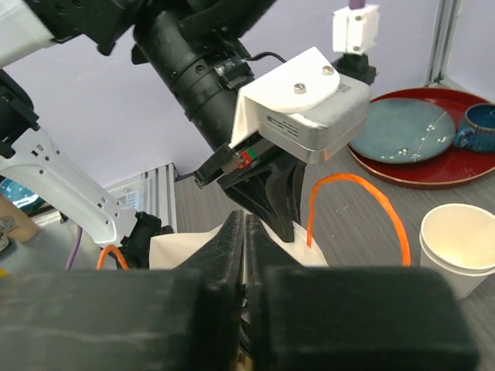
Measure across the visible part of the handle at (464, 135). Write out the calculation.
Physical size: about 3.8 cm
Endpoints: (458, 147), (468, 128)
Apparent size = sqrt((468 - 458)^2 + (147 - 128)^2) = 21 px
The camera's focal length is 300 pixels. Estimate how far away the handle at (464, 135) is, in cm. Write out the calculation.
Depth = focal length * physical size / apparent size = 300 * 3.8 / 21 = 54.3 cm
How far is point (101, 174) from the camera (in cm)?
77.6
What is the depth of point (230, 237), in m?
0.11
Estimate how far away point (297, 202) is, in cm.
25.3
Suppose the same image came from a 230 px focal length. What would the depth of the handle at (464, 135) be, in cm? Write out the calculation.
Depth = focal length * physical size / apparent size = 230 * 3.8 / 21 = 41.6 cm
